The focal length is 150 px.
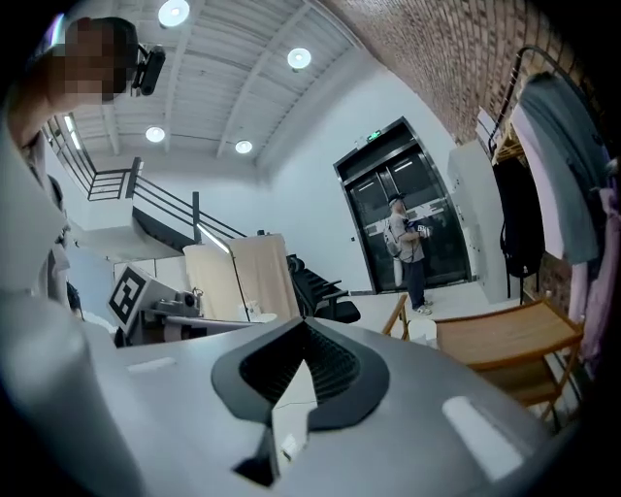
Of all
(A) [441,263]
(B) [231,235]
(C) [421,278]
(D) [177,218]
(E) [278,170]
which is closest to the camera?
(C) [421,278]

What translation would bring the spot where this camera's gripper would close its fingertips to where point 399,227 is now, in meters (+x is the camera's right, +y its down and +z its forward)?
(1.162, -0.287, 1.558)

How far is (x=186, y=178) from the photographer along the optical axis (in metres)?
3.54

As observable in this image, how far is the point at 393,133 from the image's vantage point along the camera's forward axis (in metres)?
2.35

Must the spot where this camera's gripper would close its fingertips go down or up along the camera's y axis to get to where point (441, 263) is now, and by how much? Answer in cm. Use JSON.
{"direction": "down", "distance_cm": 26.5}

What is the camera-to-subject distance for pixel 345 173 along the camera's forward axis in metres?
3.39

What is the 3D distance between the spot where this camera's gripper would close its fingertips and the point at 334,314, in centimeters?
132.4

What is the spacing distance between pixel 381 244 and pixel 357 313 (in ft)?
6.94

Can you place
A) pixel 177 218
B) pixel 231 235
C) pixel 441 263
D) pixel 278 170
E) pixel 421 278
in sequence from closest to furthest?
1. pixel 421 278
2. pixel 441 263
3. pixel 177 218
4. pixel 231 235
5. pixel 278 170

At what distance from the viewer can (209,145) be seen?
4000 mm

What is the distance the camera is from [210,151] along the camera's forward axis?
419.4 cm

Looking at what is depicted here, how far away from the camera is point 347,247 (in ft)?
11.33

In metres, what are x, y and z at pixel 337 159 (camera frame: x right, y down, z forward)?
(0.737, -2.157, 3.306)

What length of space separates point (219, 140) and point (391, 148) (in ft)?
17.47

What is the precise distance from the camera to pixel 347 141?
3008mm

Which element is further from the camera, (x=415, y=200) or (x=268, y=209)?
(x=268, y=209)

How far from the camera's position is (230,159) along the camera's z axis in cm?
466.9

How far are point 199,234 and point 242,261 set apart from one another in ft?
4.31

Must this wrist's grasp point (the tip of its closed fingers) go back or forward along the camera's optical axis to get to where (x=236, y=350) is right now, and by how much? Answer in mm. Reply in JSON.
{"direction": "back", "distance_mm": 48}

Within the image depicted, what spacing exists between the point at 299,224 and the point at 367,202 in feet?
7.15

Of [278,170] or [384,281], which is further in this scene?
[278,170]

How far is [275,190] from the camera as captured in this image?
531.4cm

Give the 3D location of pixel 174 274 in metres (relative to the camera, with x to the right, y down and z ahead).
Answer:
(-2.555, 0.538, 2.209)

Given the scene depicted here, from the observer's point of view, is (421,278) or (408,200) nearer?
(421,278)

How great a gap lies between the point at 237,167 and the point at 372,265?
554.8 centimetres

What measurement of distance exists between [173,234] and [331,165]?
4.12m

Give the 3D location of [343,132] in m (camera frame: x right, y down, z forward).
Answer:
(0.897, -2.806, 3.030)
